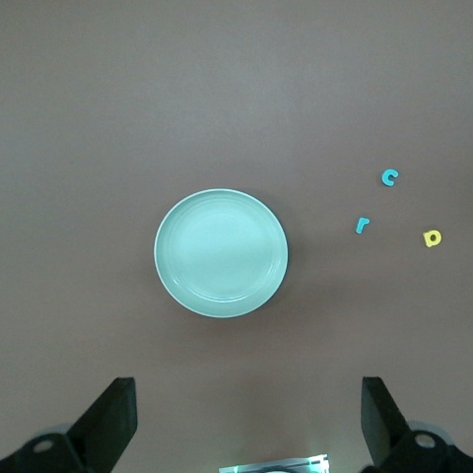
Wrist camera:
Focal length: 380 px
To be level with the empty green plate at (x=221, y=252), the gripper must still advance 0.426 m.
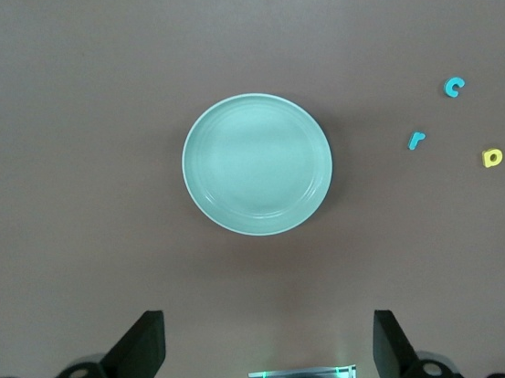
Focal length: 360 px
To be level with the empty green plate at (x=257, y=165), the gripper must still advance 0.330 m.
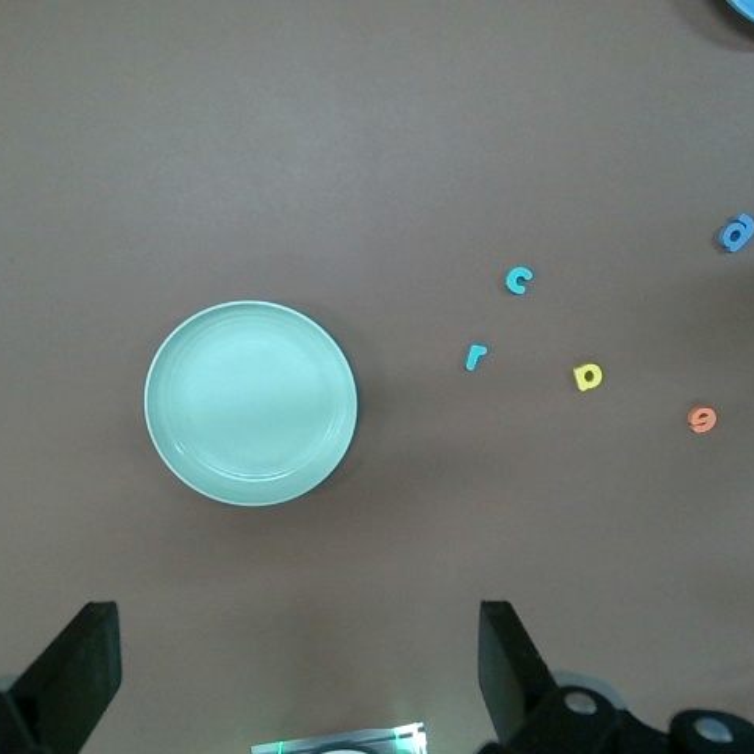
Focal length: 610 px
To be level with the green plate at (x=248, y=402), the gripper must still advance 0.426 m.
